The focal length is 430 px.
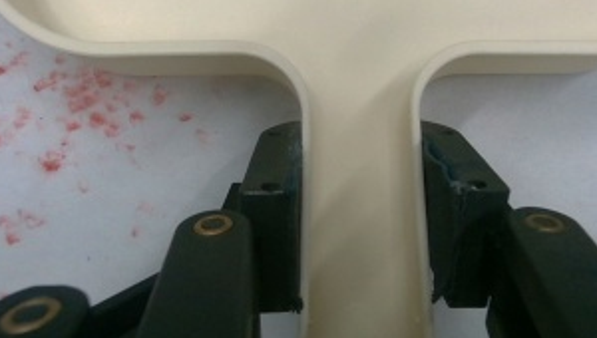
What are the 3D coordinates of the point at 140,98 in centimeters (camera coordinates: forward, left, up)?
(12.1, 4.2, 1.9)

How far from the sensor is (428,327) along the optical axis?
0.09 m

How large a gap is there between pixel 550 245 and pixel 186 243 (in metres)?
0.06

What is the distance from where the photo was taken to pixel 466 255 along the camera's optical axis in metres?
0.07

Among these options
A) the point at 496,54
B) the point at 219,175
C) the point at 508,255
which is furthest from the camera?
the point at 219,175

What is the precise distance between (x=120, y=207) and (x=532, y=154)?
0.11 metres

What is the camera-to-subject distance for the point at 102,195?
118mm

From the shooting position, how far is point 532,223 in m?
0.07

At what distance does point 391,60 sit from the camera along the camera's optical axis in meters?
0.11

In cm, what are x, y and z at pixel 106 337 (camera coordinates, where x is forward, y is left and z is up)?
(6.3, 2.8, -2.4)

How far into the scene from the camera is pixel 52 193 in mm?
120

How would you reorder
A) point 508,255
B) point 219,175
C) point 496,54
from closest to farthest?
point 508,255 → point 496,54 → point 219,175

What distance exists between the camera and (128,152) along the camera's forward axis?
0.12 metres

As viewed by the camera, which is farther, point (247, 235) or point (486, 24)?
point (486, 24)

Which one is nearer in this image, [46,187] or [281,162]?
[281,162]

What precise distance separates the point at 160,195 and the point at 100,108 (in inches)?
1.16

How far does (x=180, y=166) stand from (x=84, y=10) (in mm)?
45

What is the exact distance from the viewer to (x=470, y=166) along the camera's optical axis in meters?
0.08

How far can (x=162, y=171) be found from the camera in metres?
0.12

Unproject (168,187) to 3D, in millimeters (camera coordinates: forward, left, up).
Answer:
(117, 34, -5)

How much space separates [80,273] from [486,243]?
0.10m

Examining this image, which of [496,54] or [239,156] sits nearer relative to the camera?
[496,54]
